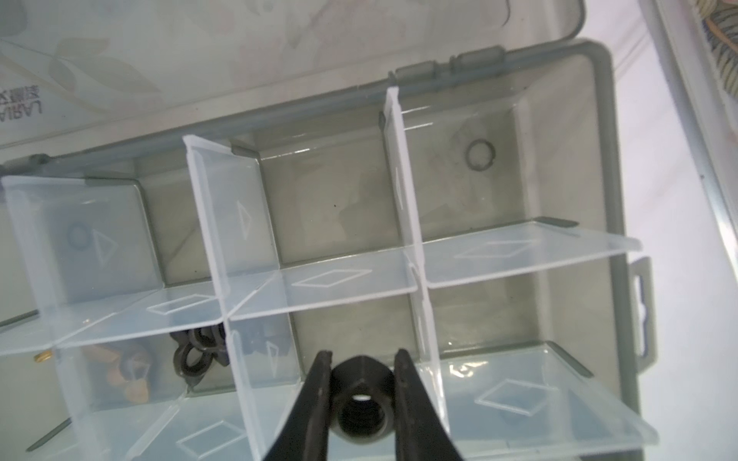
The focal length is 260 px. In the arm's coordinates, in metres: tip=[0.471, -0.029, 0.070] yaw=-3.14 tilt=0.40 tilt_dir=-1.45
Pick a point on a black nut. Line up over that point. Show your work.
Black nut: at (362, 380)
Where the gripper would land: (363, 369)
Error right in the picture ≈ 0.001 m
Error up in the picture ≈ 0.005 m (measured parallel to the ground, though from here the point appears below the landing spot)
Picture right, in the arm's axes = (cos(yaw), sin(yaw)) = (cos(-3.14), sin(-3.14)) = (-1.000, -0.002)
Picture up, in the arm's axes = (-sin(yaw), cos(yaw)) = (0.002, -1.000)
Move = error right × picture right + error up × picture up = 0.001 × (-1.000, -0.002) + 0.005 × (0.002, -1.000) = (-0.001, -0.005) m
New position = tip + move = (0.471, -0.029) + (-0.001, -0.005) = (0.470, -0.034) m
Length of the move = √((-0.001)² + (-0.005)²) = 0.005 m
Lined up already (within 0.02 m)? 0.005 < 0.02, so yes
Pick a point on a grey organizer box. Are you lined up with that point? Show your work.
Grey organizer box: at (347, 234)
Where the gripper would land: (363, 369)
Error right in the picture ≈ -0.012 m
Error up in the picture ≈ 0.040 m
Picture right, in the arm's axes = (cos(yaw), sin(yaw)) = (cos(-3.14), sin(-3.14)) = (-1.000, -0.002)
Picture up, in the arm's axes = (-sin(yaw), cos(yaw)) = (0.002, -1.000)
Move = error right × picture right + error up × picture up = -0.012 × (-1.000, -0.002) + 0.040 × (0.002, -1.000) = (0.012, -0.040) m
New position = tip + move = (0.471, -0.029) + (0.012, -0.040) = (0.483, -0.069) m
Length of the move = √(0.012² + (-0.040)²) = 0.042 m
Lined up (within 0.02 m)? 0.042 ≥ 0.02, so no
